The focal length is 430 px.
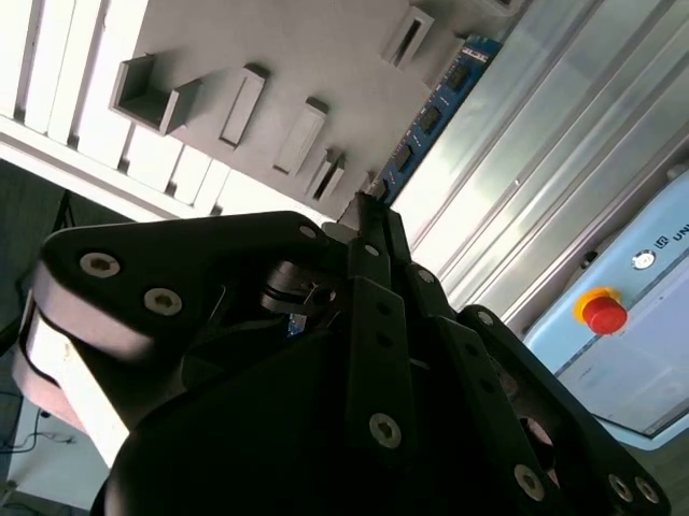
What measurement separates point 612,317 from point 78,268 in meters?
0.360

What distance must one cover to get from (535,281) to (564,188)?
88 millimetres

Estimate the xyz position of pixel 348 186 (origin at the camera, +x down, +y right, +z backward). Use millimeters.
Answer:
(-53, 4, -335)

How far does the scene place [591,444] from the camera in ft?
0.299

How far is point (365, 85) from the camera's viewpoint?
0.974 ft

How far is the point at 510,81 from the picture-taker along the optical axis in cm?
29.7

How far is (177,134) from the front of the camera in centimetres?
31.8

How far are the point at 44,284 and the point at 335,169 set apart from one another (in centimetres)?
25.1

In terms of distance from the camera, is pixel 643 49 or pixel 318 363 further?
pixel 643 49

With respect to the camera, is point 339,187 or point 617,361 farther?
point 617,361

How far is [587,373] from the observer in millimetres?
389

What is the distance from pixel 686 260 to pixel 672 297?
0.036m

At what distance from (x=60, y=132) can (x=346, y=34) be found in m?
0.230

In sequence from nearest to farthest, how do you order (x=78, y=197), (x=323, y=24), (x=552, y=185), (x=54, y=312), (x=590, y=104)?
1. (x=54, y=312)
2. (x=323, y=24)
3. (x=590, y=104)
4. (x=552, y=185)
5. (x=78, y=197)

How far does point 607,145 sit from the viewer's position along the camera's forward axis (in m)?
0.319

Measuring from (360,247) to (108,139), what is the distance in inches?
11.29

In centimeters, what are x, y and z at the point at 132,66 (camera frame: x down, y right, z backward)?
(-11.9, -13.2, -26.6)

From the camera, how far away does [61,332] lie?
7.2cm

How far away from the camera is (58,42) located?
292 mm

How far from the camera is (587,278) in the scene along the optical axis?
0.334 meters

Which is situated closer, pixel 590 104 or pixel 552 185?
pixel 590 104

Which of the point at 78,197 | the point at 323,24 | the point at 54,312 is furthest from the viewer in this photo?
the point at 78,197

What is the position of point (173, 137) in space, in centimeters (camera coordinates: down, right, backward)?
(-8.8, -12.7, -31.9)
